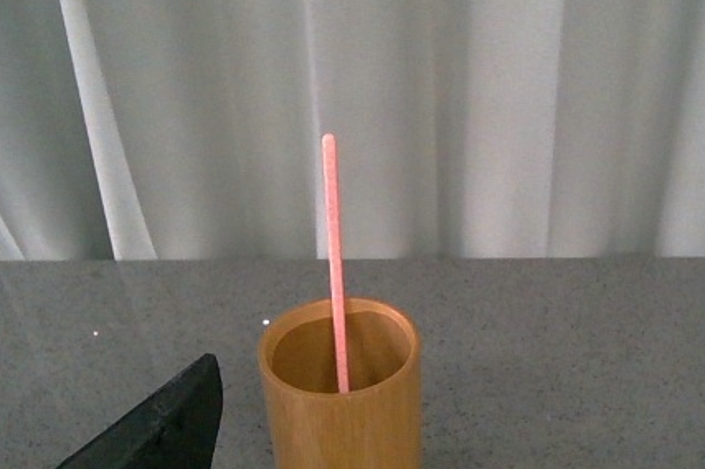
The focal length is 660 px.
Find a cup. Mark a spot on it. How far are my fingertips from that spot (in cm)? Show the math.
Where the fingertips would meet: pixel (477, 374), depth ≈ 10.0 cm
Cup: pixel (345, 448), depth ≈ 32.1 cm
Forward = object depth - fingertip depth = 32.1 - 10.0 = 22.1 cm
Right of the fingertips ≈ -4.7 cm
Down from the fingertips ≈ 8.6 cm
Distance = √(forward² + right² + down²) = √(22.1² + (-4.7)² + 8.6²) = 24.2 cm
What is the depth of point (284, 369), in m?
0.353
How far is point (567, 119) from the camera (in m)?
0.572
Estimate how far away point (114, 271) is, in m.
0.633
